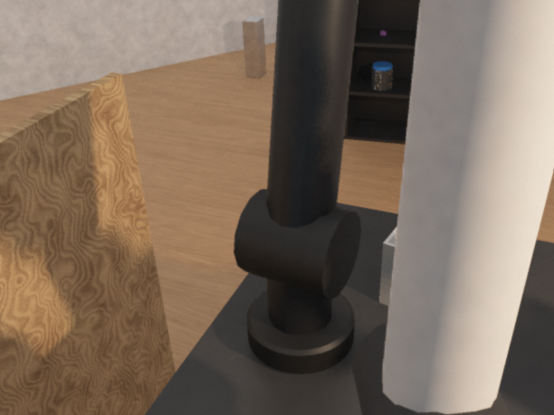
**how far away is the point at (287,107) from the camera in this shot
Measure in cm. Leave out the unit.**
54.0

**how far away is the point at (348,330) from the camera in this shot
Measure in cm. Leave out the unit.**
65.0

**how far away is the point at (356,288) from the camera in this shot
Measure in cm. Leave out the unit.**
75.9

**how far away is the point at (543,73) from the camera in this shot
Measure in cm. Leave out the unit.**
24.2

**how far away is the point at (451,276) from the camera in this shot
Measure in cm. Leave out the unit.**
29.9

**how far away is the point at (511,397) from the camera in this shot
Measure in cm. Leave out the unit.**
61.0

